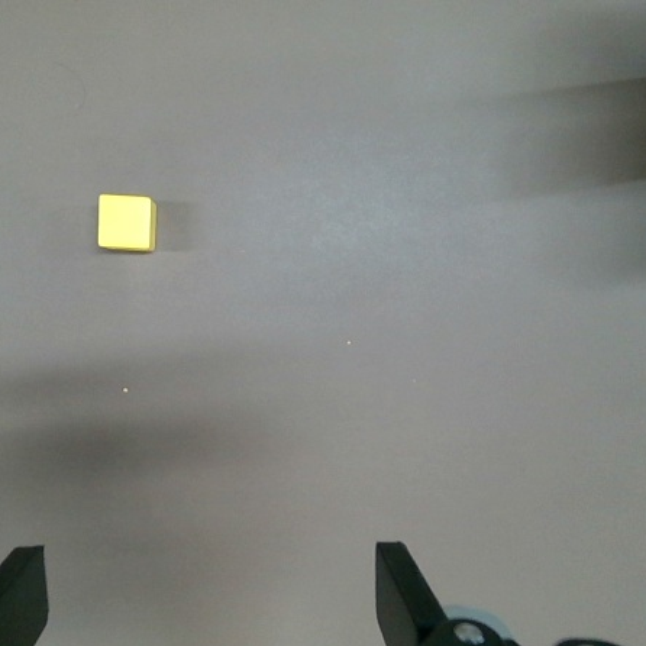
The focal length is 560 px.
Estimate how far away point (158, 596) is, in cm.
64.2
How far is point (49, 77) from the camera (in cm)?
57.1
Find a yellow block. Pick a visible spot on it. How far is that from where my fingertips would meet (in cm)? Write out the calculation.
Where the fingertips would meet: at (211, 554), depth: about 16.4 cm
Yellow block: at (126, 223), depth: about 54.0 cm
Ahead = object depth - fingertip depth = 54.0 - 16.4 = 37.6 cm
Right of the fingertips: about -10.6 cm
Down from the fingertips: about -18.1 cm
Distance = sqrt(ahead^2 + right^2 + down^2) = sqrt(37.6^2 + (-10.6)^2 + (-18.1)^2) = 43.1 cm
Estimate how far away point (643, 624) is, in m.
0.631
